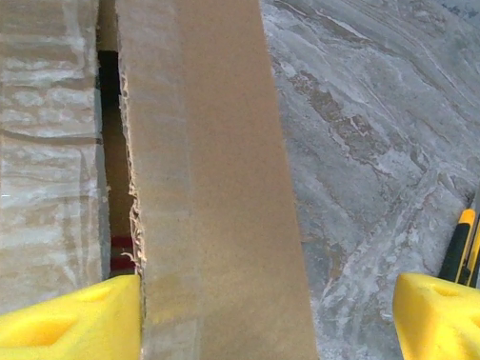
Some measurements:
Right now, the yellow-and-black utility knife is 33.0 centimetres from the gripper tips.
